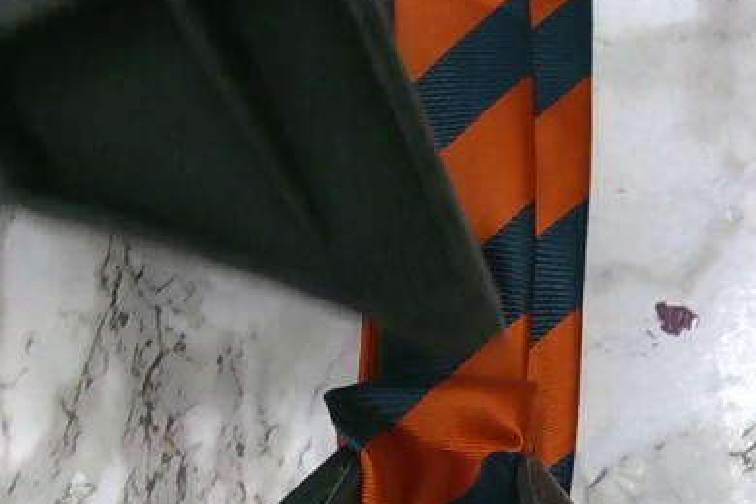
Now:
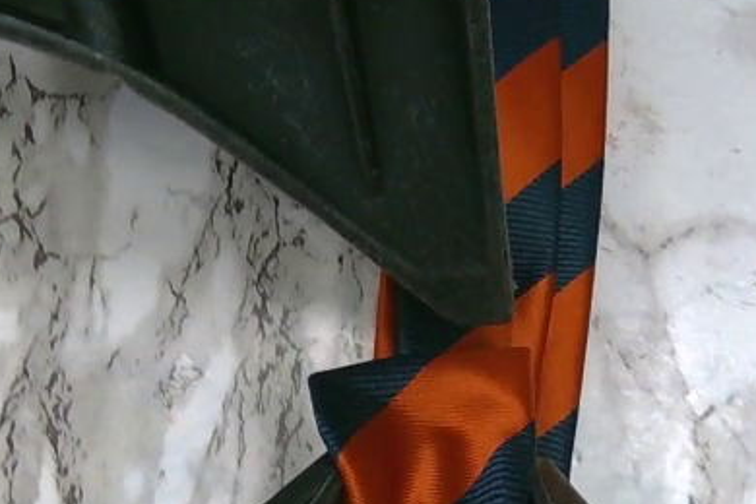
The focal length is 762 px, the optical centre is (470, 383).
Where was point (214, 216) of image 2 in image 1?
[101, 332]
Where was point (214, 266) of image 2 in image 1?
[102, 381]
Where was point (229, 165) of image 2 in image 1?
[113, 280]
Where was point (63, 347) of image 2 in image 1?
out of view
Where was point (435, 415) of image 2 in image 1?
moved
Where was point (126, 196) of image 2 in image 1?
[22, 323]
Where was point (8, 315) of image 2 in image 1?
out of view
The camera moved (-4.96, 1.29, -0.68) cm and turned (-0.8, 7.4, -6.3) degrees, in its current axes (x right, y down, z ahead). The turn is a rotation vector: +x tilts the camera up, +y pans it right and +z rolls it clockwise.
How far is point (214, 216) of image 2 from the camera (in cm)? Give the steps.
Same point in image 1: (101, 332)
Lens distortion: small
Corrected for the turn = (101, 332) rotated by (0.8, -7.4, 6.3) degrees = (-20, 268)
Parallax in x = -20 - 214 = -234 px
Pixels from centre = -20 - 470 = -490 px
Depth = (focal length * move right - pixels from centre * move ahead) / parallax = (762 * (-4.96) - (-490) * (-0.68)) / (-234) = (-3779.52 - 333.2) / (-234) = -4112.72 / (-234) = 17.6 cm
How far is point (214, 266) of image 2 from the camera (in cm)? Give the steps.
Same point in image 1: (102, 381)
Lens distortion: small
Corrected for the turn = (102, 381) rotated by (0.8, -7.4, 6.3) degrees = (-25, 321)
Parallax in x = -25 - 214 = -239 px
Pixels from centre = -25 - 470 = -495 px
Depth = (focal length * move right - pixels from centre * move ahead) / parallax = (762 * (-4.96) - (-495) * (-0.68)) / (-239) = (-3779.52 - 336.6) / (-239) = -4116.12 / (-239) = 17.2 cm
